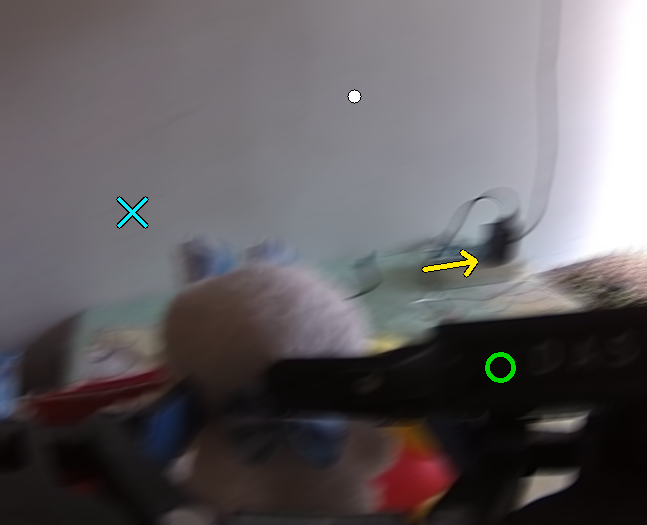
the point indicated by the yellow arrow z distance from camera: 71.3 centimetres
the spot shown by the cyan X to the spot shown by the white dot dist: 38.2 centimetres
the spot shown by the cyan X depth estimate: 61.5 centimetres
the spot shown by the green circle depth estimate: 8.3 centimetres
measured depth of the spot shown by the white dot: 68.0 centimetres
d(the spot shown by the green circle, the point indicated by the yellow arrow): 66.6 centimetres
